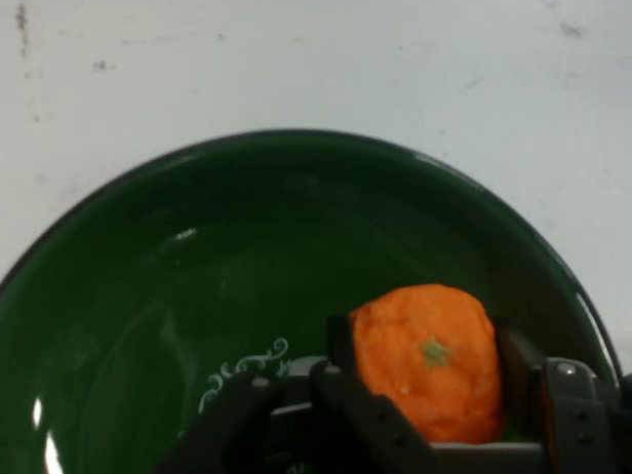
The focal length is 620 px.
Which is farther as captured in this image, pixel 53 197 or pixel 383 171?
pixel 53 197

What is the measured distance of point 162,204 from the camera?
9.52 inches

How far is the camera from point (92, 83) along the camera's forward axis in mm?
304

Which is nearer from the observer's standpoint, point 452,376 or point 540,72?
point 452,376

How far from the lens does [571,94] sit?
288mm

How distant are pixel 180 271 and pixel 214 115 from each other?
0.085 m

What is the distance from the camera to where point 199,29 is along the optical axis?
1.042 ft

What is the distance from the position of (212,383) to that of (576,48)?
229 millimetres

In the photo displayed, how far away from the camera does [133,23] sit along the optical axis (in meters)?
0.322

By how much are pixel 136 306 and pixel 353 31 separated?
172 millimetres

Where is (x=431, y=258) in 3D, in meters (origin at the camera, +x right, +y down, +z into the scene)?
(0.045, 0.008, 0.242)

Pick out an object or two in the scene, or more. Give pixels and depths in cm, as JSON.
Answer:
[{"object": "green plate", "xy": [147, 298], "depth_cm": 24.2}]

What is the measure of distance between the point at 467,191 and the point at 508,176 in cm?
4.8

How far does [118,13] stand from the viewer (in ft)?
1.067

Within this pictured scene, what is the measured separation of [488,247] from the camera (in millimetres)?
231

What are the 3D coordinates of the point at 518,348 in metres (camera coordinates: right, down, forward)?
(0.051, 0.028, 0.157)

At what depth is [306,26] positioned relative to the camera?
1.033ft
